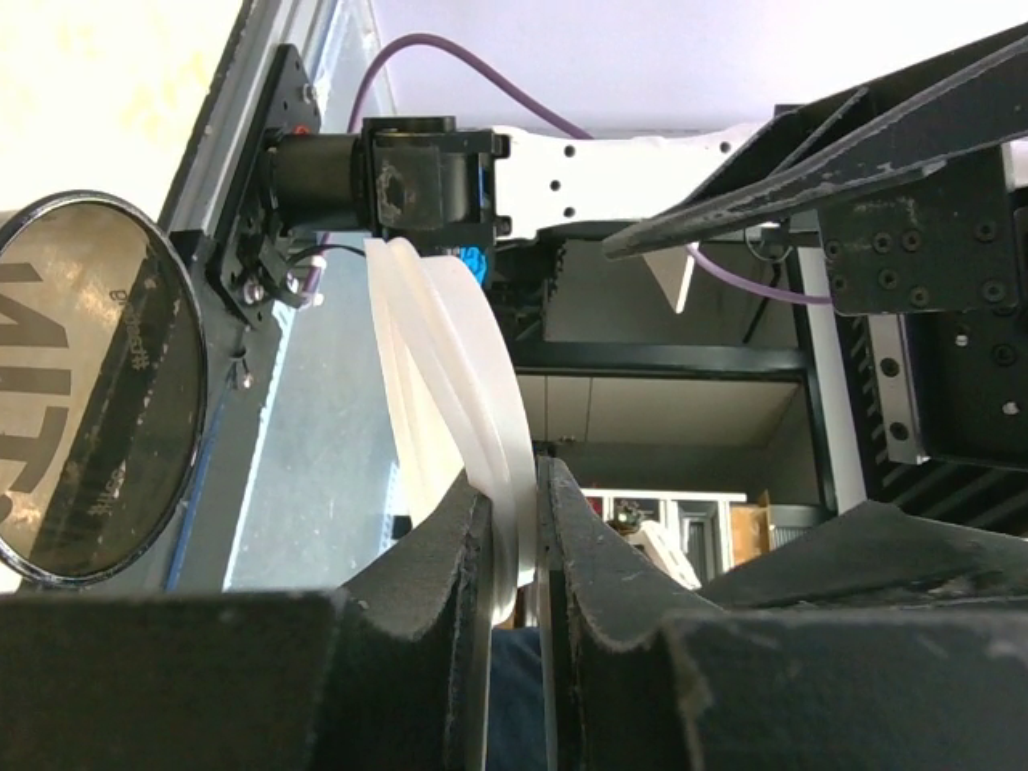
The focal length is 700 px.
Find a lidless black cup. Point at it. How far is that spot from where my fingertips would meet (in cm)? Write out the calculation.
Where the fingertips would meet: pixel (515, 476), depth: about 14.9 cm
Lidless black cup: pixel (15, 346), depth: about 19.6 cm
Ahead = object depth - fingertip depth = 19.6 - 14.9 = 4.7 cm
Right of the fingertips: about -14.3 cm
Down from the fingertips: about -3.1 cm
Total distance = sqrt(ahead^2 + right^2 + down^2) = sqrt(4.7^2 + (-14.3)^2 + (-3.1)^2) = 15.4 cm
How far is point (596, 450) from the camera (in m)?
4.90
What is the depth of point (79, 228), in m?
0.16
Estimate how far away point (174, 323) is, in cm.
19.5
